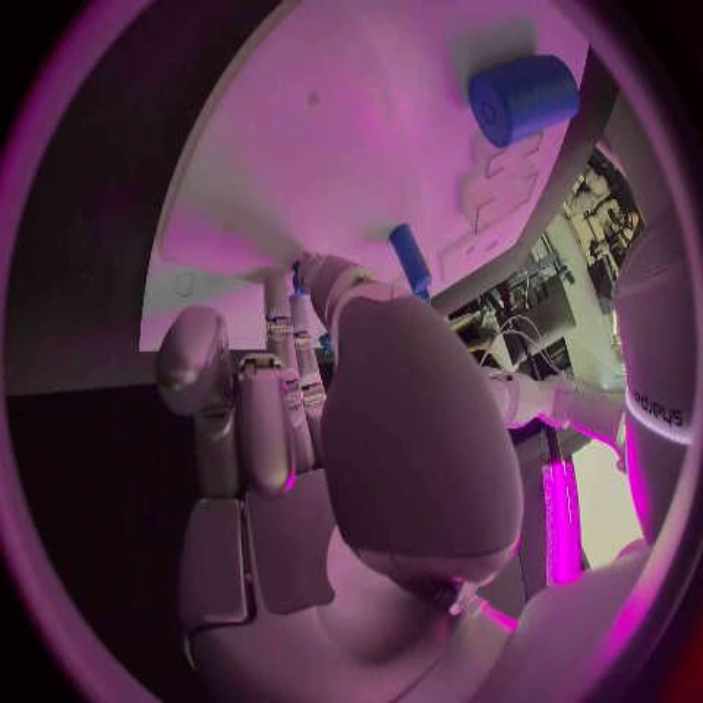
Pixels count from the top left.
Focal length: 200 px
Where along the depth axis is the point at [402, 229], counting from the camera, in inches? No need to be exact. 5 inches
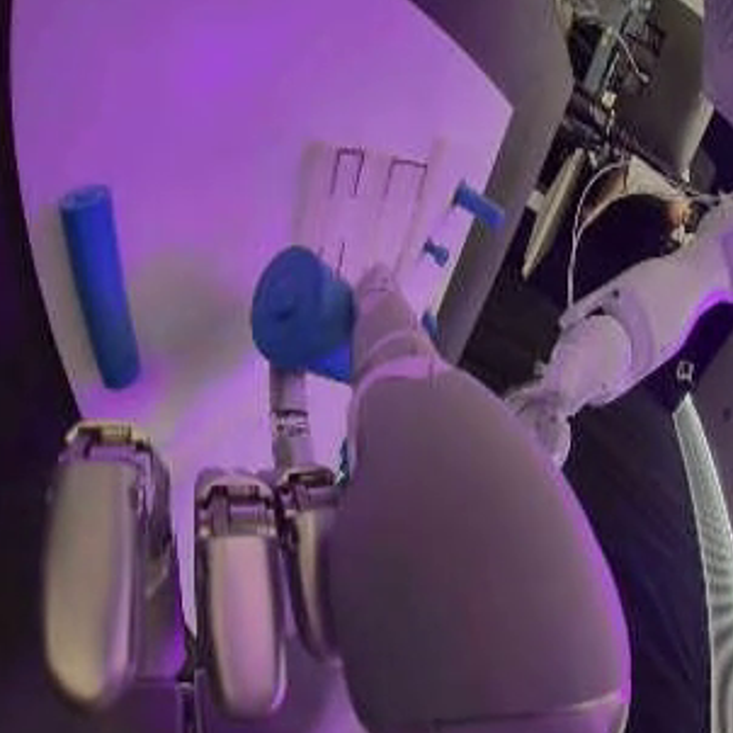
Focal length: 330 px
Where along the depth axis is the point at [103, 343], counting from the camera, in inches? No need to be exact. 3 inches
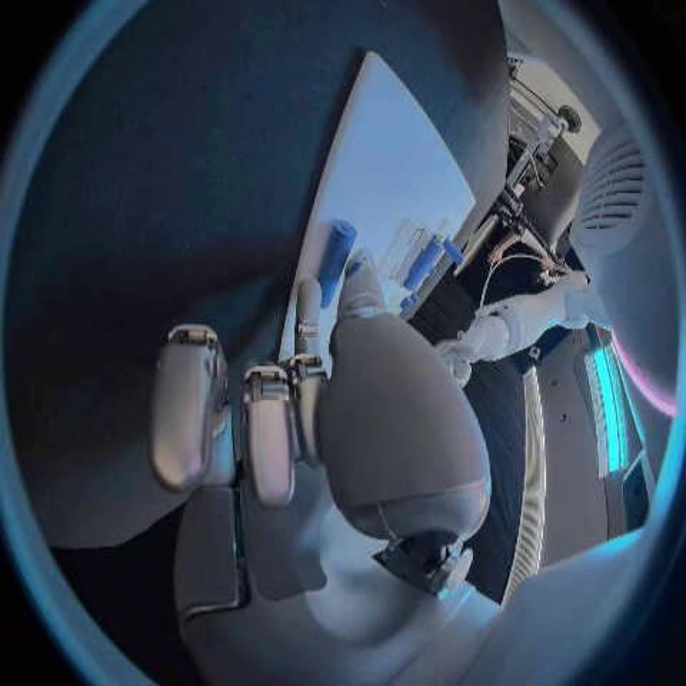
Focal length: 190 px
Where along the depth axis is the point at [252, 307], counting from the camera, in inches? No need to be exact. 4 inches
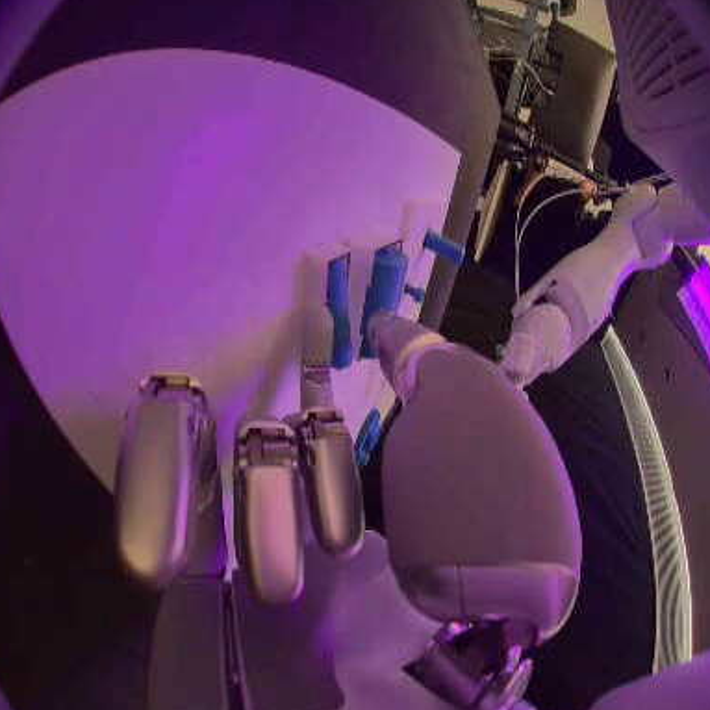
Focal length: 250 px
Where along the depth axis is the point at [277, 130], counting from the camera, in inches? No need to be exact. 3 inches
